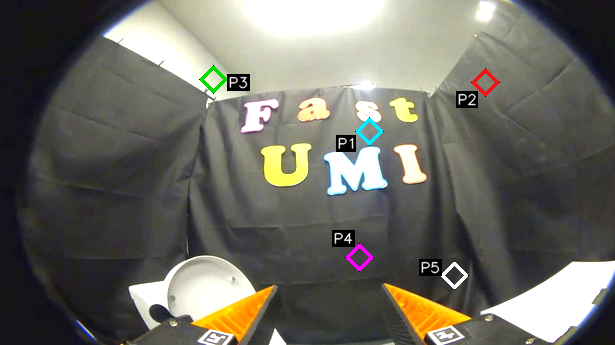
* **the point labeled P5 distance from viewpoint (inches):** 34.0
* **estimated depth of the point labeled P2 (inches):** 30.6
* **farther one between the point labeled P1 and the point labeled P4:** point labeled P1
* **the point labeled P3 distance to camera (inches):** 82.0
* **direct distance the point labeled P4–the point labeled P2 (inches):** 57.9
